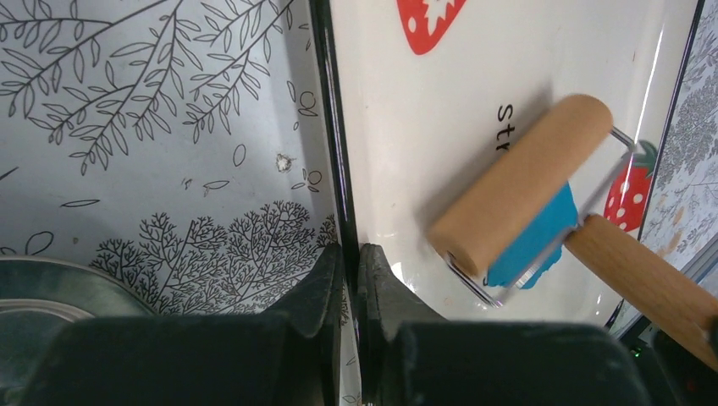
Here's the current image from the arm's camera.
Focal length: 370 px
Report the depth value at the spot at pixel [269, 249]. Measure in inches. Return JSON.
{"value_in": 5.4}
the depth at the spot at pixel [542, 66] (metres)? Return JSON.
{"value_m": 0.180}
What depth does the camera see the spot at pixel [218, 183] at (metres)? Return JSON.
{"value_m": 0.120}
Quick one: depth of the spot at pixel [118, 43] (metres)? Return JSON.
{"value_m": 0.095}
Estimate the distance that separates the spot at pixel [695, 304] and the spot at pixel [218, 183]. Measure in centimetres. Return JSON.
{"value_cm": 18.9}
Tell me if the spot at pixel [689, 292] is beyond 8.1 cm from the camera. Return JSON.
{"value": true}
